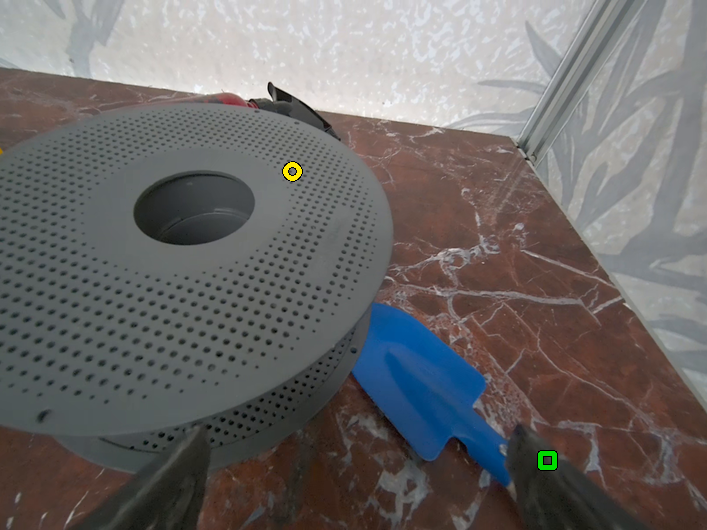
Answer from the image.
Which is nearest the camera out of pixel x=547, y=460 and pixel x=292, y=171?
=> Closer: pixel x=547, y=460
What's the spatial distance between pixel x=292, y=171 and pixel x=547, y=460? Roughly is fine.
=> roughly 16 cm
